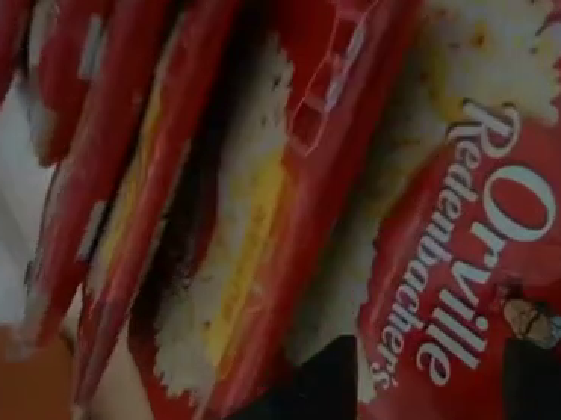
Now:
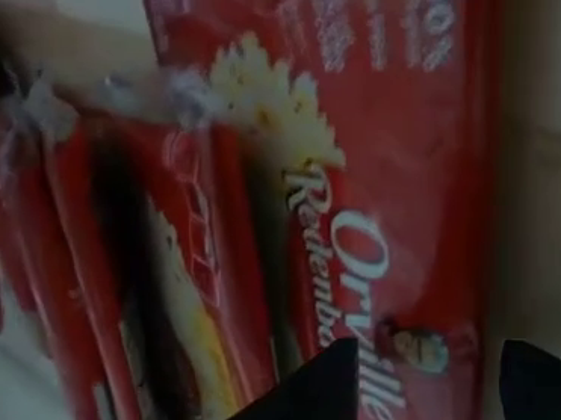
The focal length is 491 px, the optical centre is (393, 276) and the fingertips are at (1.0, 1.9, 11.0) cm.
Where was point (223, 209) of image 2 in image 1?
[374, 64]
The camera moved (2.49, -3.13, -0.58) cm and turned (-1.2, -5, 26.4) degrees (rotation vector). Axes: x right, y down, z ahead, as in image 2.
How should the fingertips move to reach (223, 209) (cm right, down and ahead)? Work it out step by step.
Same point in image 1: (374, 64)
Lens distortion: small
Corrected for the turn = (374, 64) rotated by (1.2, 5, -26.4) degrees = (321, 75)
Disparity in y = 75 - 209 = -134 px
Pixels from centre = 75 - 276 = -201 px
Depth = (focal length * move down - pixels from centre * move ahead) / disparity = (491 * (-3.13) - (-201) * (-0.58)) / (-134) = (-1536.83 - 116.58) / (-134) = -1653.41 / (-134) = 12.3 cm
Right of the camera = (x - centre x) * depth / focal length = (223 - 393) * 12.3 / 491 = -4.3 cm
Down from the camera = (y - centre y) * depth / focal length = (209 - 276) * 12.3 / 491 = -1.7 cm
From the fingertips = (right, down, depth) - fingertips = (-4.3, -1.7, 12.3) - (1.0, 1.9, 11.0) = (-5.3, -3.6, 1.3) cm
Between the fingers? no
